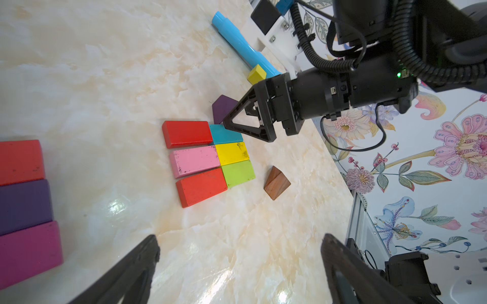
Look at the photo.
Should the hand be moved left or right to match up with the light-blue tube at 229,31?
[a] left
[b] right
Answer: [a]
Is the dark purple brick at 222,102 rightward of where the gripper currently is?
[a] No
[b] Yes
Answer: [a]
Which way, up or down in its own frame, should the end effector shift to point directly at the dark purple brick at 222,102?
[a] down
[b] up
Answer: [b]
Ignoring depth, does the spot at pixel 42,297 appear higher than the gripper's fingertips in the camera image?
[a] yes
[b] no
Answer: [b]
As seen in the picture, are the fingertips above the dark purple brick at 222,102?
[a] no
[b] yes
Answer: [a]
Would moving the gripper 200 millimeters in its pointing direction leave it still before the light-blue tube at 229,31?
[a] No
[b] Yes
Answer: [b]
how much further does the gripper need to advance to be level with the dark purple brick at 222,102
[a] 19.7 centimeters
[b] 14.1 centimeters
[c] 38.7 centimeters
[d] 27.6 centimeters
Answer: [a]
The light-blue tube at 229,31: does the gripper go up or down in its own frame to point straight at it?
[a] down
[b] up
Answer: [b]
